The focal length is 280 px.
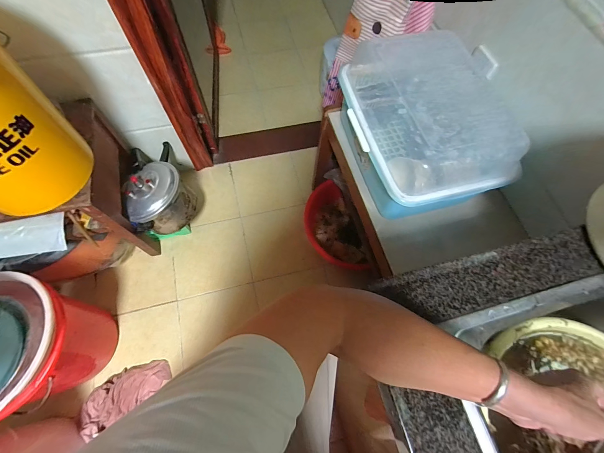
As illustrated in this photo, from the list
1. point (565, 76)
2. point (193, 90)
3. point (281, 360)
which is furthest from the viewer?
point (193, 90)

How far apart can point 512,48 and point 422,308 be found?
0.742 meters

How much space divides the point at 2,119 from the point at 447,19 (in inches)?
43.05

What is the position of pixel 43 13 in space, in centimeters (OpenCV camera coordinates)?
(-63.1, -51.8, 67.5)

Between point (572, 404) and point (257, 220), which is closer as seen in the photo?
point (572, 404)

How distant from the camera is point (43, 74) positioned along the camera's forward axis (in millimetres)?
776

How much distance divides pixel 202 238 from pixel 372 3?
101.7 cm

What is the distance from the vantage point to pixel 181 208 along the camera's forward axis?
1.007 m

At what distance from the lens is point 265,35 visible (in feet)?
5.481

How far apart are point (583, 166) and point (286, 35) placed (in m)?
1.635

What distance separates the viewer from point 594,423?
269 mm

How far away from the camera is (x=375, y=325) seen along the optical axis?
282 millimetres

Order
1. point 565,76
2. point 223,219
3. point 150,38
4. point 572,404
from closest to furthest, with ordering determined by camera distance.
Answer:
1. point 572,404
2. point 565,76
3. point 150,38
4. point 223,219

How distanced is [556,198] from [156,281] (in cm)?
128.7

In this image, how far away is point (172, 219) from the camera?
39.53 inches

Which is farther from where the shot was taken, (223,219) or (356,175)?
(223,219)

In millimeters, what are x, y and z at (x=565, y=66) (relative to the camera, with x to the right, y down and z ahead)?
(555, -337, 583)

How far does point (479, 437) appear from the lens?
0.311 meters

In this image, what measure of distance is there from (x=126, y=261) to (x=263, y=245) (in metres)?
0.546

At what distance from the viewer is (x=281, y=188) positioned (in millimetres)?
1300

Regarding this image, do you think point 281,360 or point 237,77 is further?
point 237,77

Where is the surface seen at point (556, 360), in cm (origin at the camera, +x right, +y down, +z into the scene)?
(39.7, 20.9, 43.3)

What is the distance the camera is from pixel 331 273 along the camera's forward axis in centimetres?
116.6
